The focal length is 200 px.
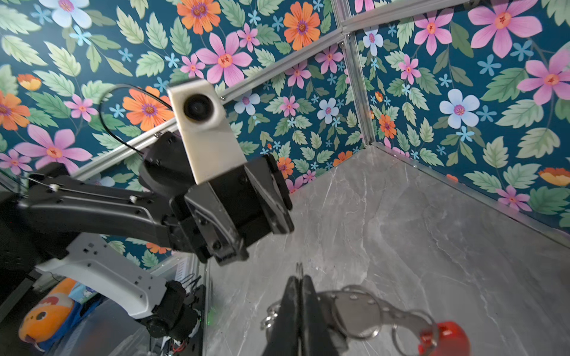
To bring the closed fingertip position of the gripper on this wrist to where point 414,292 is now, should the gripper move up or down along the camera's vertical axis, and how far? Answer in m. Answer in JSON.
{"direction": "down", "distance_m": 0.167}

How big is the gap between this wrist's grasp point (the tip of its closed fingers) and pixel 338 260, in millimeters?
437

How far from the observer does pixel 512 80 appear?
34.1 centimetres

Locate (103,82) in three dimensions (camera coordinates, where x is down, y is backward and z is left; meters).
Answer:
(-0.216, -0.512, 0.503)

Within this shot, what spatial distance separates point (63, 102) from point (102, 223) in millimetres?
473

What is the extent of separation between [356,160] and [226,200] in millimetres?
644

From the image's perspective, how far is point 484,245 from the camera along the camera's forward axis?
0.39 metres

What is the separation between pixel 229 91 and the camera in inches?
23.37

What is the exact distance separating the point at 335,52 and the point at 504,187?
0.57 metres

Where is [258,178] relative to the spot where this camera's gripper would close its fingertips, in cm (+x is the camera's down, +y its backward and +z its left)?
(-4.6, -7.0, 3.2)

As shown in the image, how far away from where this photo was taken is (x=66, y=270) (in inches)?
12.24

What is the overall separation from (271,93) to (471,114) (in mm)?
532

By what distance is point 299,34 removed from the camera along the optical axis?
61.9 centimetres

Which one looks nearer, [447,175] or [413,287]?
[413,287]

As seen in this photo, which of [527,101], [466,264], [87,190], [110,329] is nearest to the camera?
[87,190]

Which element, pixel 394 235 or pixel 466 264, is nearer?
pixel 466 264

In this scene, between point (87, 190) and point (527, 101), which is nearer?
point (87, 190)

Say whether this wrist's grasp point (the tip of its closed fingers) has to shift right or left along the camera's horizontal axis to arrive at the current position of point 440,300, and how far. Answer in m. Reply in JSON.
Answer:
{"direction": "right", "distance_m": 0.255}

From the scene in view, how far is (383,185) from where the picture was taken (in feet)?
2.01

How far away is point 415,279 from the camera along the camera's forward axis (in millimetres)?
399

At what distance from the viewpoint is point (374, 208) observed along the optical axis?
56.3 cm

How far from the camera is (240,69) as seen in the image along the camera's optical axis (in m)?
0.61

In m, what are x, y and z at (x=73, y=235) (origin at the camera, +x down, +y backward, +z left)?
(0.093, -0.315, 0.356)

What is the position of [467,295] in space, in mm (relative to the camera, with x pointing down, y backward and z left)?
(204, -350, -295)

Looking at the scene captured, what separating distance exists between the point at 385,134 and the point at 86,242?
2.718 ft

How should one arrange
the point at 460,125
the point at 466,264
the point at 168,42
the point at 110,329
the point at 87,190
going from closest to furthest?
the point at 87,190, the point at 466,264, the point at 460,125, the point at 168,42, the point at 110,329

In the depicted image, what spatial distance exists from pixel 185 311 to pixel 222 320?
0.09 meters
